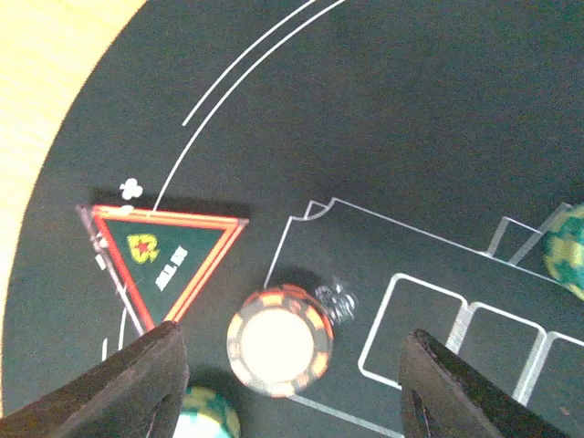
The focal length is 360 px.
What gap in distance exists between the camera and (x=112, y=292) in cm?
15.4

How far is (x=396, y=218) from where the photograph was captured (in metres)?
0.151

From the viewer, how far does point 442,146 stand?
0.490ft

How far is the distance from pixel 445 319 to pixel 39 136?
19.3cm

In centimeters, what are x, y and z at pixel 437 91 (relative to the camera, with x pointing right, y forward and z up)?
(6.1, 14.9, 5.3)

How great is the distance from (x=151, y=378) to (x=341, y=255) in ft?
0.314

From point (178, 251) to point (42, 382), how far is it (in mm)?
86

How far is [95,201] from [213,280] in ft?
0.201

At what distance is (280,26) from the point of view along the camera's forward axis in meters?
0.149

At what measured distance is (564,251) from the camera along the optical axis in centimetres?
14.2

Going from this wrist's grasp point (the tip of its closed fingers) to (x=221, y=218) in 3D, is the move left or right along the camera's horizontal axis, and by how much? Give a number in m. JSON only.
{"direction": "left", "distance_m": 0.031}

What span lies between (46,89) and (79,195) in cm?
4.9

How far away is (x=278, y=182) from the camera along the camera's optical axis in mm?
151

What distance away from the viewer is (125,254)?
149 millimetres

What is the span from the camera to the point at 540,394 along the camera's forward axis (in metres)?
0.151

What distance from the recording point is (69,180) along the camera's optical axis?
153mm

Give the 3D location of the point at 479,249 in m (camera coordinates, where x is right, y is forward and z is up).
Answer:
(0.079, 0.150, -0.013)

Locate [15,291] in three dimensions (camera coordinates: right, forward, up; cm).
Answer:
(-12.2, 15.5, -3.2)

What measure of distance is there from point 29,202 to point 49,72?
57 millimetres

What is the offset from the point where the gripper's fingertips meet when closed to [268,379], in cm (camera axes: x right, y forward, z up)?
(-1.0, 4.4, -2.9)

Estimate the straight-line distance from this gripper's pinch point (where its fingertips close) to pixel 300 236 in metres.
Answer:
0.062

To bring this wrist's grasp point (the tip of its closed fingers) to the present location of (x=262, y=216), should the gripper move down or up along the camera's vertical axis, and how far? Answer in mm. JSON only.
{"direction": "up", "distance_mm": 35}
